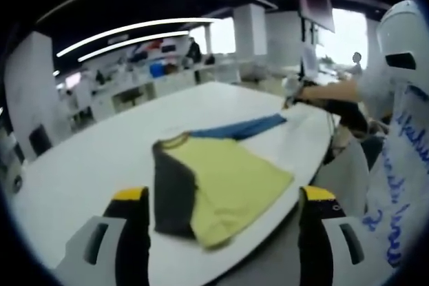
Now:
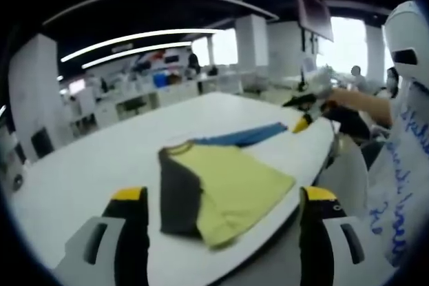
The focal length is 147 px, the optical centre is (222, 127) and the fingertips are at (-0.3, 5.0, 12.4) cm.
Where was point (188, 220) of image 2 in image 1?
[182, 218]
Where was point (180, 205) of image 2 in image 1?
[175, 202]
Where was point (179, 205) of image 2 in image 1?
[173, 203]
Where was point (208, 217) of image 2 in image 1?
[202, 216]
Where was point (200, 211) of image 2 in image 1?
[195, 210]
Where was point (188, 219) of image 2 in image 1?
[182, 218]
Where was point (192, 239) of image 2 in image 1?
[187, 238]
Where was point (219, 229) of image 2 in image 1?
[214, 228]
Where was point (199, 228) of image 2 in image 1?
[193, 227]
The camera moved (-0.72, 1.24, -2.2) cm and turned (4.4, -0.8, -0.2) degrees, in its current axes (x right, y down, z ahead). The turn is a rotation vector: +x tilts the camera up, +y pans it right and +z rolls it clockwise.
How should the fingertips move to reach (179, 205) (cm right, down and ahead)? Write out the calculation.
Match in image 1: (173, 203)
Lens distortion: significant, but it mostly cancels in the depth
With the camera's turn undone = (173, 203) rotated by (-4.4, 0.8, 0.2) degrees = (173, 217)
Parallax in y = 217 − 205 = 12 px
Pixels from centre = 217 − 127 = 90 px
Depth = (focal length × move down − pixels from centre × move ahead) ÷ parallax = (147 × 1.24 − 90 × (-2.2)) ÷ 12 = (182.28 − (-198)) ÷ 12 = 380.28 ÷ 12 = 31.7 cm
Right of the camera ≈ -10.7 cm
Down from the camera ≈ 19.5 cm
From the fingertips = (right, down, depth) − fingertips = (-10.7, 19.5, 31.7) − (-0.3, 5.0, 12.4) = (-10.4, 14.5, 19.3) cm
Would closing now pinch that exact spot? no
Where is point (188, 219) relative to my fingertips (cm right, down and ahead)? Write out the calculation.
Match in image 1: (182, 218)
Lens distortion: significant, but it mostly cancels in the depth
With the camera's turn undone = (182, 218) rotated by (-4.4, 0.8, 0.2) degrees = (182, 234)
Parallax in y = 234 − 219 = 15 px
Pixels from centre = 234 − 127 = 107 px
Depth = (focal length × move down − pixels from centre × move ahead) ÷ parallax = (147 × 1.24 − 107 × (-2.2)) ÷ 15 = (182.28 − (-235.4)) ÷ 15 = 417.68 ÷ 15 = 27.8 cm
Right of the camera ≈ -7.7 cm
Down from the camera ≈ 20.8 cm
From the fingertips = (right, down, depth) − fingertips = (-7.7, 20.8, 27.8) − (-0.3, 5.0, 12.4) = (-7.4, 15.8, 15.4) cm
Would closing now pinch that exact spot? no
